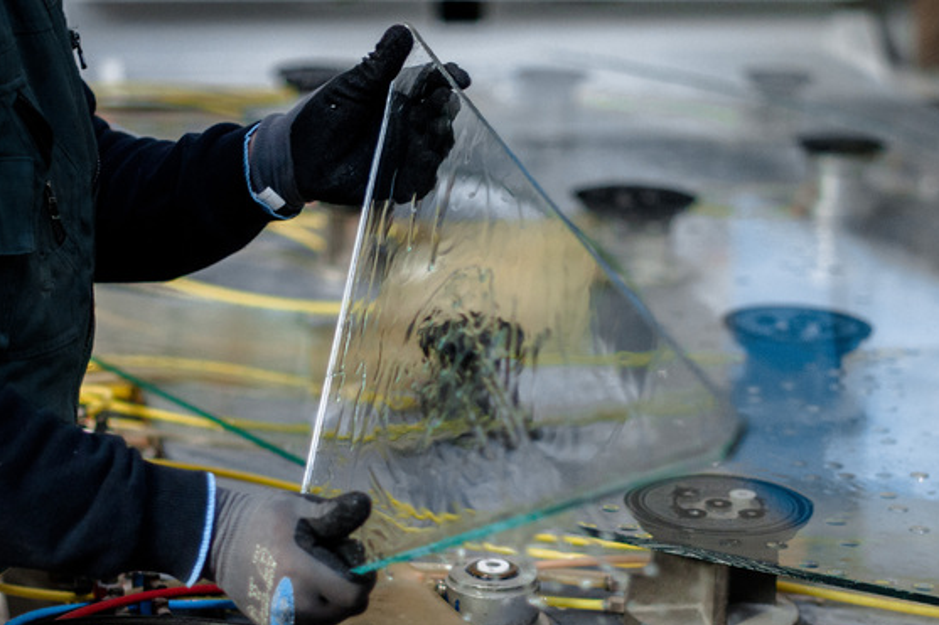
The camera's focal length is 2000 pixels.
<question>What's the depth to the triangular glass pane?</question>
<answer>1.80 metres</answer>
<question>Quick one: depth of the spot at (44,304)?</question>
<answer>1.62 metres</answer>
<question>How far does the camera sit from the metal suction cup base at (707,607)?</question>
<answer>1.83 metres</answer>
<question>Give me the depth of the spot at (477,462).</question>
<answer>1.72 metres</answer>
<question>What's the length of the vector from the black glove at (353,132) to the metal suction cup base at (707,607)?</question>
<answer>0.54 metres</answer>
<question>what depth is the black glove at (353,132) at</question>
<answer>1.79 metres</answer>
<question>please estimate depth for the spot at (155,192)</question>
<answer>1.83 metres</answer>
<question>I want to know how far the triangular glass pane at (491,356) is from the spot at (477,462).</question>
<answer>0.12 metres</answer>
